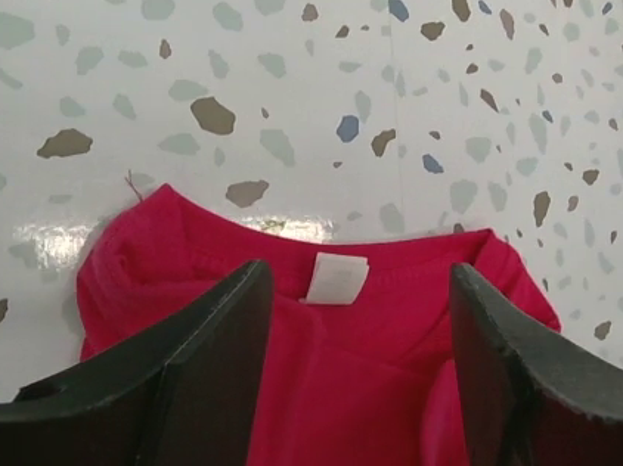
Is the small white sewn-in label to the right or left of the gripper in the image?
Options: right | left
Answer: left
Toward the pink cloth seen at (356,446), does the small white sewn-in label need to move up or down in the image?
Options: up | down
Answer: down
Does moving the gripper forward 80 millimeters result in the fingertips passing the small white sewn-in label?
Options: Yes | No
Answer: Yes
